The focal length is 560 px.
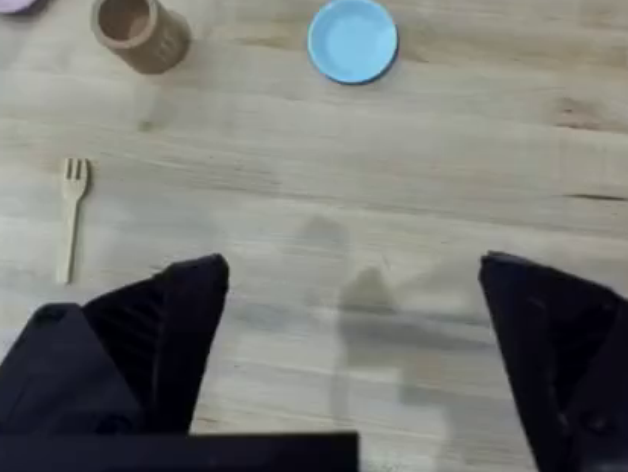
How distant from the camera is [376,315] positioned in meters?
0.478

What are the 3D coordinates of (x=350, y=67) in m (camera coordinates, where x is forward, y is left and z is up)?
(0.492, -0.033, 0.150)

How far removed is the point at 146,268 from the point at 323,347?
172mm

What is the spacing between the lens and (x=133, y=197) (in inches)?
20.27

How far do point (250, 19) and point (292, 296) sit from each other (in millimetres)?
256

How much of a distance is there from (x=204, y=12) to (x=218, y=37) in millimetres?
27

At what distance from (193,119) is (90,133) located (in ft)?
0.319

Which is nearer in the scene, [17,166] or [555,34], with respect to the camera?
[555,34]

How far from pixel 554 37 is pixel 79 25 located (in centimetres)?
43.5

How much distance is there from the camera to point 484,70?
0.483 meters

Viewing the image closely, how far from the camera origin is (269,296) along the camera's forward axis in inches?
19.35

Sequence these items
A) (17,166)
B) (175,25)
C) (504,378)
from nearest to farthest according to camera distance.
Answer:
1. (504,378)
2. (175,25)
3. (17,166)

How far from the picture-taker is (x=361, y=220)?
486 mm

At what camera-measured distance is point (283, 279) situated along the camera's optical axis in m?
0.491

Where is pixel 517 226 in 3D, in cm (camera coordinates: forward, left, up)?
(46.9, -17.5, 0.9)

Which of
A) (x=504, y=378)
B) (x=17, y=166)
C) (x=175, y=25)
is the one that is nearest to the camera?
(x=504, y=378)

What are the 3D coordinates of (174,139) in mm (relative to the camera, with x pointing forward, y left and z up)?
(514, 126, 88)

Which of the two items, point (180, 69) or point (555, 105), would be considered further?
point (180, 69)

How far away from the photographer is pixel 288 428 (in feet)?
1.580

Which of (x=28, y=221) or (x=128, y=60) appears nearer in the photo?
(x=128, y=60)

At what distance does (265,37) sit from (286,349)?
282mm

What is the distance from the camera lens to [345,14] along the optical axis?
1.626 ft

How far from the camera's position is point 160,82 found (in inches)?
20.47
